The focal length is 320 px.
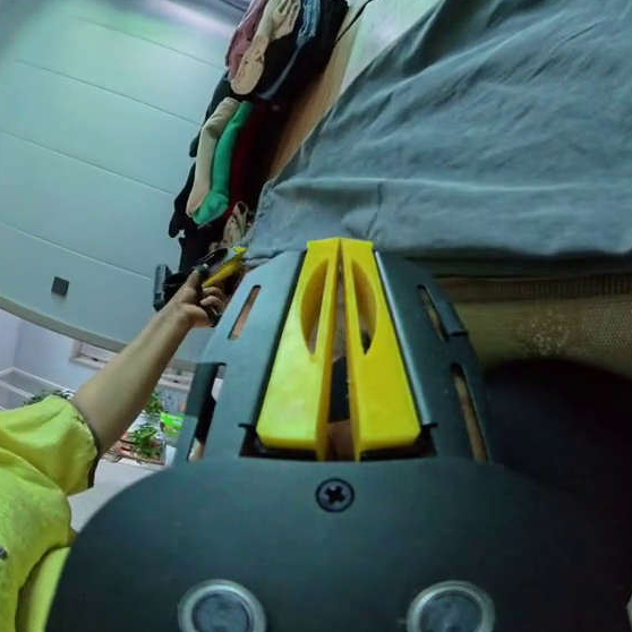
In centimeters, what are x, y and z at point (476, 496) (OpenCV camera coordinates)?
(2.7, 3.3, 4.8)

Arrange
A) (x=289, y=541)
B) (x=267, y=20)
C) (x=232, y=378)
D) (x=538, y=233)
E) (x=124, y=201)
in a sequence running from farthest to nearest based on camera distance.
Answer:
(x=124, y=201), (x=267, y=20), (x=538, y=233), (x=232, y=378), (x=289, y=541)

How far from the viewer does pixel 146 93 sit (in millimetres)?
1741

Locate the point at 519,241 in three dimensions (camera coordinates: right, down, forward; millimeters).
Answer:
(98, -33, 131)

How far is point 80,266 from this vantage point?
1.771m

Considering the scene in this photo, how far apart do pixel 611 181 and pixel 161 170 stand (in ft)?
7.685

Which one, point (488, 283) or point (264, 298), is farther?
point (488, 283)

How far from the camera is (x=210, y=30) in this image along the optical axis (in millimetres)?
1809

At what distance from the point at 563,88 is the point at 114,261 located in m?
2.290

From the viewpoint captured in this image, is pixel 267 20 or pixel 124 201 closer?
pixel 267 20

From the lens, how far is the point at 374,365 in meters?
0.076

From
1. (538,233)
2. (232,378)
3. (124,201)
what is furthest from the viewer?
(124,201)

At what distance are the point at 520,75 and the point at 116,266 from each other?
2.262 m

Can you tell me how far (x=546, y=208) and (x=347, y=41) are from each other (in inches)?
32.79

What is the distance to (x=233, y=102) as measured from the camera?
3.041ft

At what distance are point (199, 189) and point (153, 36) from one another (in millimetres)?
2024

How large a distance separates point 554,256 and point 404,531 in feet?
0.415

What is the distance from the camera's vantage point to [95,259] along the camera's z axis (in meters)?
1.805

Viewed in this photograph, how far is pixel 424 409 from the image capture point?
6.7 cm

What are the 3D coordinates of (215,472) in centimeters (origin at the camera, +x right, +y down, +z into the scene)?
(-1.9, 3.0, 5.5)

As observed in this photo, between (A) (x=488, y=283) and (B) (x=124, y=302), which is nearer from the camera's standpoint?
(A) (x=488, y=283)

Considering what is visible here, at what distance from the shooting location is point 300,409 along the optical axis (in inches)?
2.78

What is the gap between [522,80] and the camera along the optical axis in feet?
0.475
